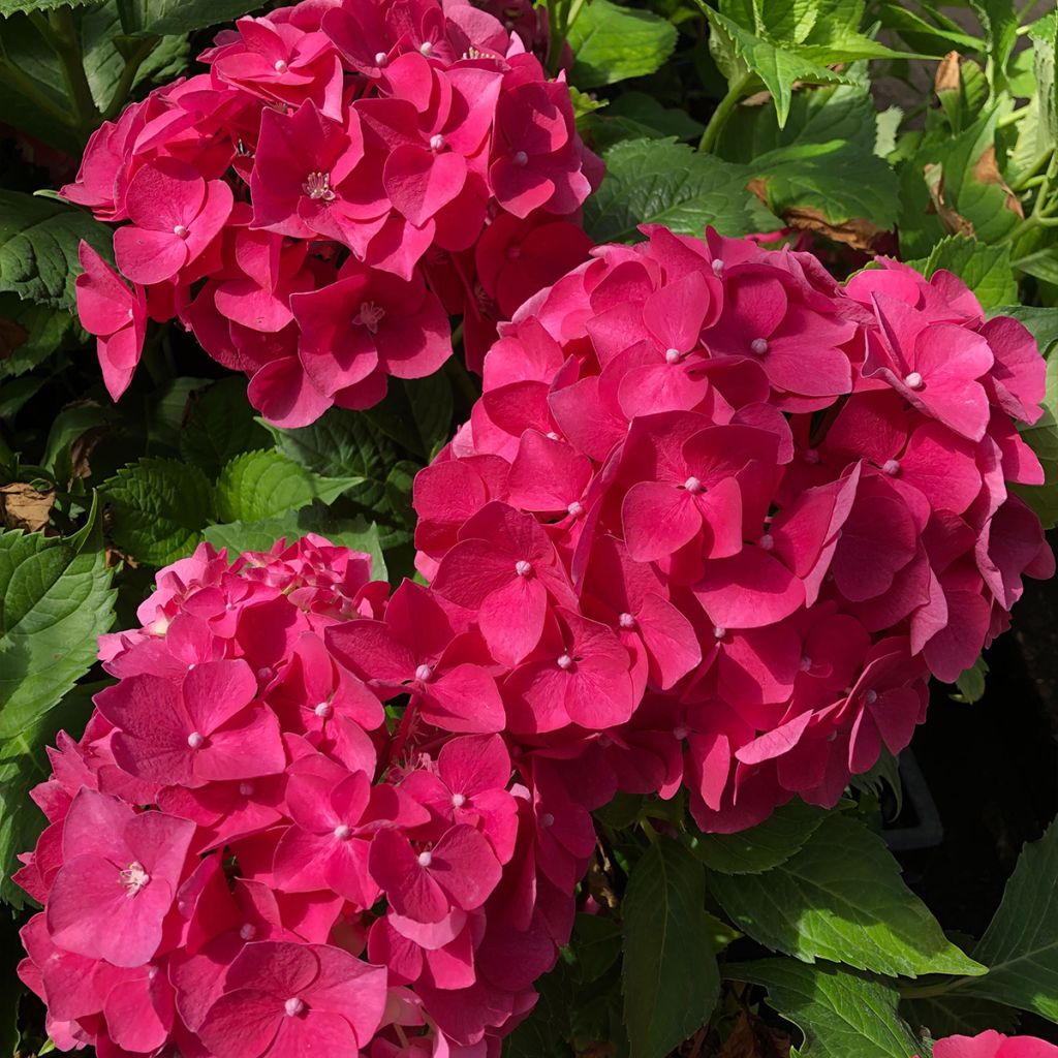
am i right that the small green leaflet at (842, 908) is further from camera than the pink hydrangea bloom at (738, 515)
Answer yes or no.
Yes.
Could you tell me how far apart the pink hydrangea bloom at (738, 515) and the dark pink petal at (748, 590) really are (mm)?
Roughly 20 mm.
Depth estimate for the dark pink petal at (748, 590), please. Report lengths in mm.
Looks like 433 mm.
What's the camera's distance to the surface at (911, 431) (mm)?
Estimated at 451 mm.
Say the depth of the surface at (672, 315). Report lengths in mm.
Roughly 442 mm from the viewpoint.
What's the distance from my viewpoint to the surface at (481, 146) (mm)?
I'd estimate 494 mm.
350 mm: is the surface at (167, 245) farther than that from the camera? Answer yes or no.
Yes.
